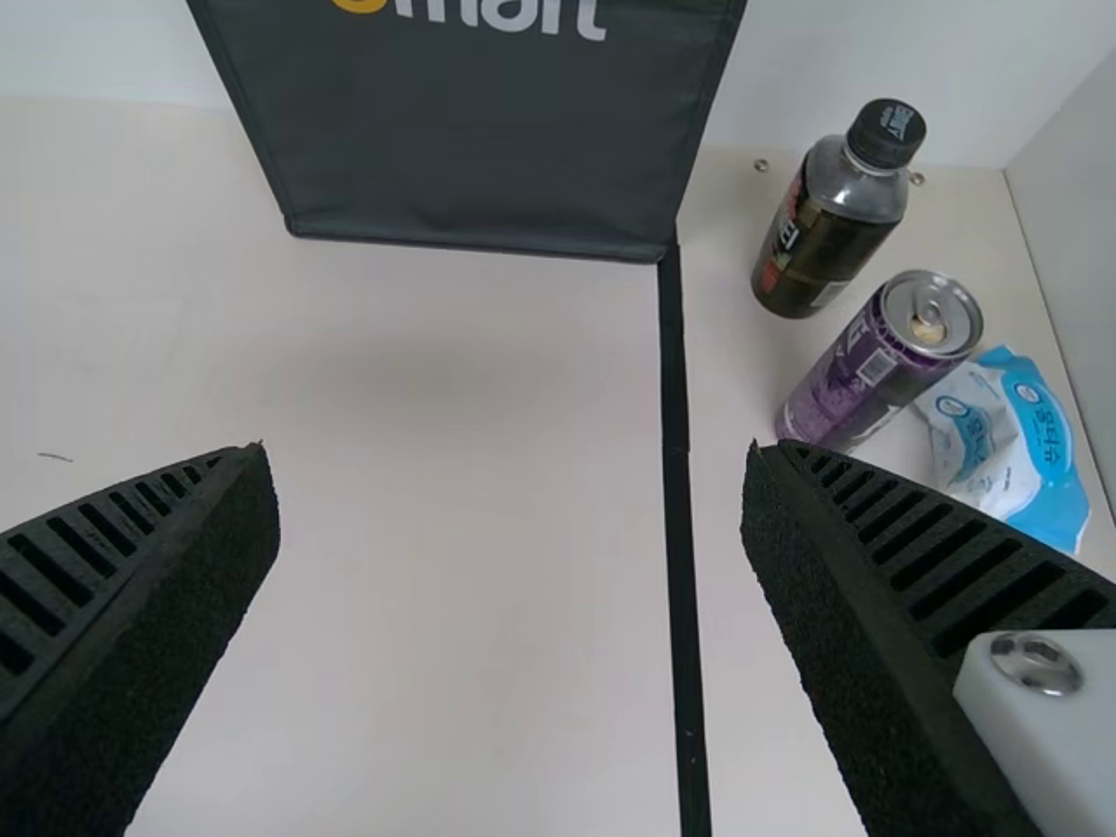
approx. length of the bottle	16.7 centimeters
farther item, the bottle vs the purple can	the bottle
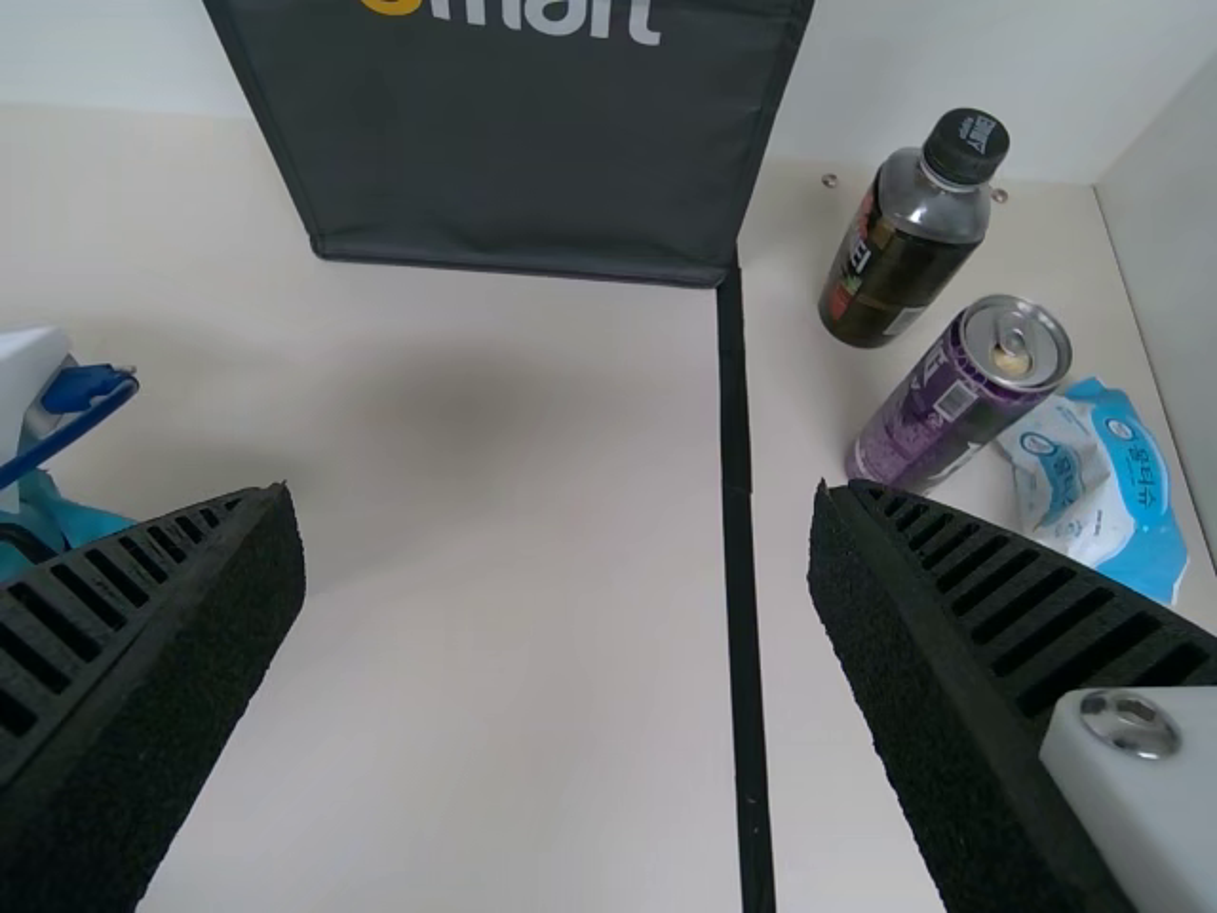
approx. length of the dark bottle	16.7 centimeters
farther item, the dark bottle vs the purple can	the dark bottle
